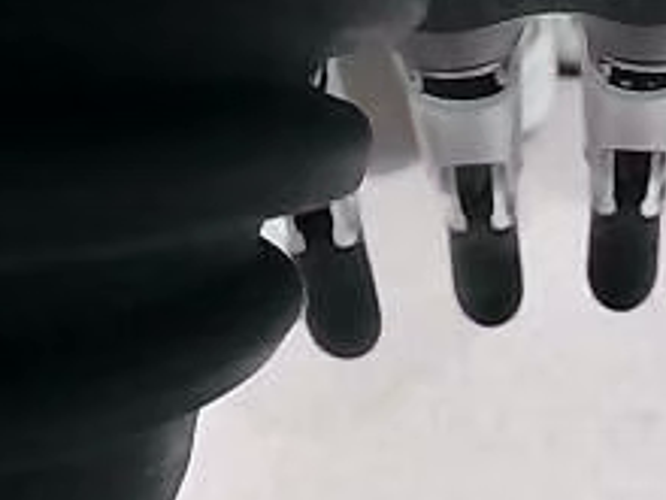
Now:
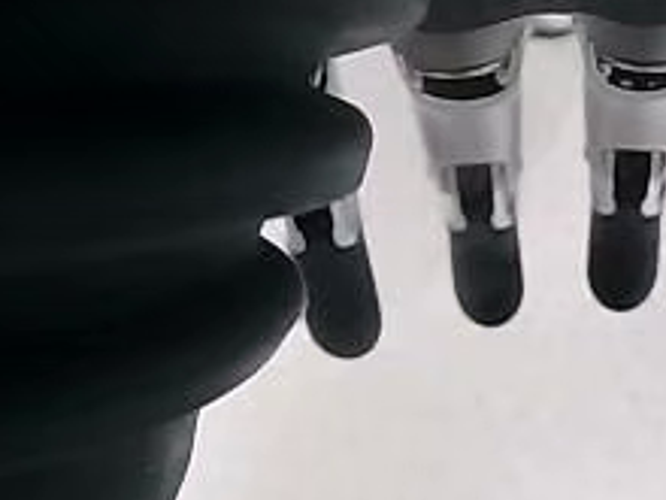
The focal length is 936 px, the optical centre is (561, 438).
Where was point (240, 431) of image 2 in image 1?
out of view
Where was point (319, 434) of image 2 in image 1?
out of view
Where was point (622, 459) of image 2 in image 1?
out of view
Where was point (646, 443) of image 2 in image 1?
out of view
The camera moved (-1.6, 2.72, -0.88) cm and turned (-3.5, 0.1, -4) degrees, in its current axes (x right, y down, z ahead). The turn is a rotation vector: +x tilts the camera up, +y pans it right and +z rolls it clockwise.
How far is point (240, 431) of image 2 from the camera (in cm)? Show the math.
Match in image 1: out of view, so can't triangulate
Depth by eye ≈ 61.3 cm
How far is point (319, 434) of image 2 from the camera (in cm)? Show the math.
Match in image 1: out of view, so can't triangulate
Depth by eye ≈ 60.8 cm
